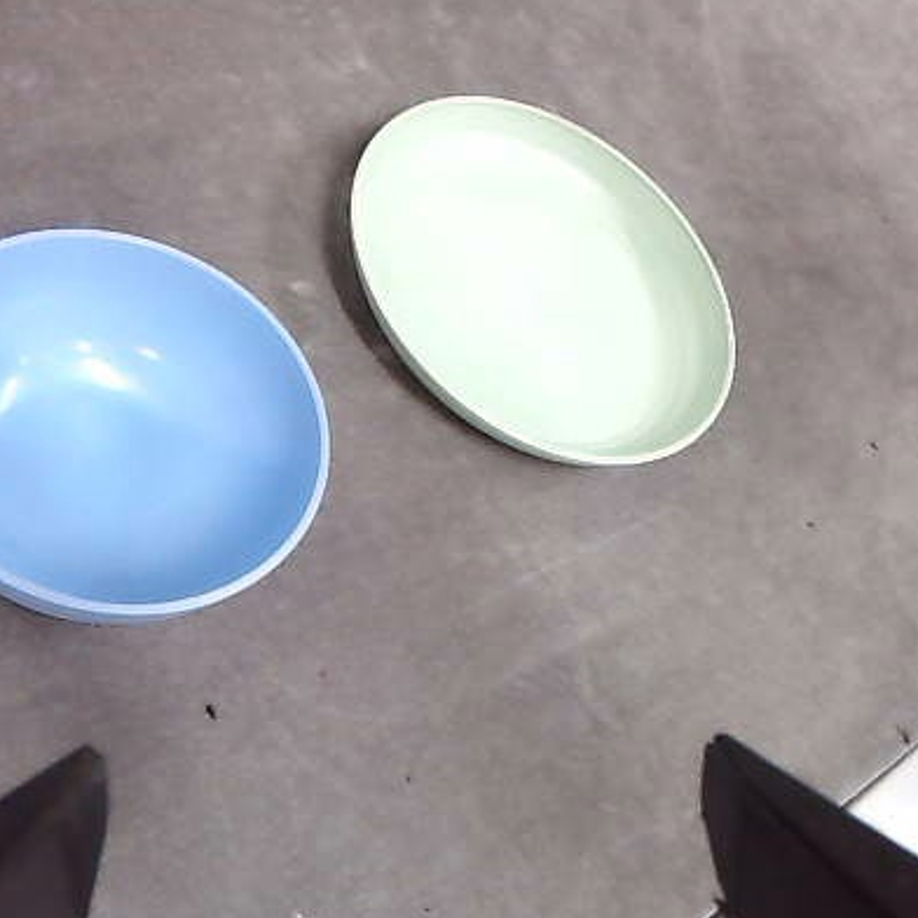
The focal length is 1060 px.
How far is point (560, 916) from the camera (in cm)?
38.2
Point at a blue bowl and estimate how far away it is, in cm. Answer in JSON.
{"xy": [101, 415], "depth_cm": 37.9}
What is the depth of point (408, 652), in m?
0.402
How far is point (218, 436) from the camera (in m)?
0.386
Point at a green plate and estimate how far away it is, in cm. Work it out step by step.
Position in the image: (539, 282)
Edges: (383, 127), (694, 438)
Apparent size = √((694 − 383)² + (438 − 127)²) = 440 px
Physical size ≈ 20.0 cm
Distance from the camera = focal length × physical size ÷ apparent size = 1060 × 20.0 ÷ 440 = 48.2 cm
